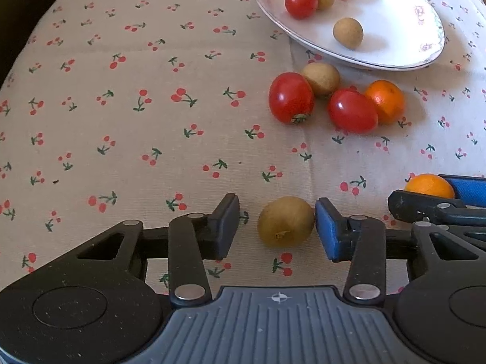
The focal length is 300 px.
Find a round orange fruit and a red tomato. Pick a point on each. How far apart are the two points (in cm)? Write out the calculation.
Round orange fruit: pixel (389, 99), depth ≈ 19.9 cm
Red tomato: pixel (291, 99), depth ≈ 18.5 cm
Gap in the image plane ≈ 6.9 cm
Depth gap = 19.9 - 18.5 = 1.4 cm
Distance = √(gap in the image plane² + depth gap²) = √(6.9² + 1.4²) = 7.0 cm
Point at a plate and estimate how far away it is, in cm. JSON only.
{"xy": [404, 35], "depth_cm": 26.1}
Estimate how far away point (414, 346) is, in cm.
4.3
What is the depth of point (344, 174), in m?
0.19
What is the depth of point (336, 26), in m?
0.23
